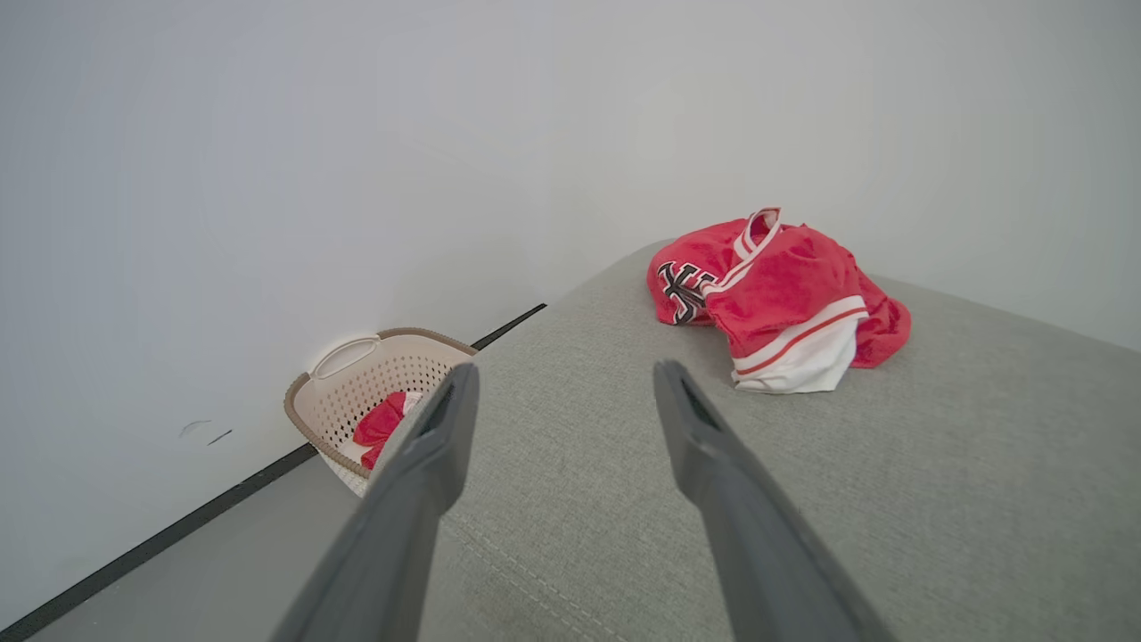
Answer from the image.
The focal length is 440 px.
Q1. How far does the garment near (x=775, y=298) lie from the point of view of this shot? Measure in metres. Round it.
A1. 0.31 m

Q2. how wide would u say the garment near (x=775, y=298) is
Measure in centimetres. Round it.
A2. 17 cm

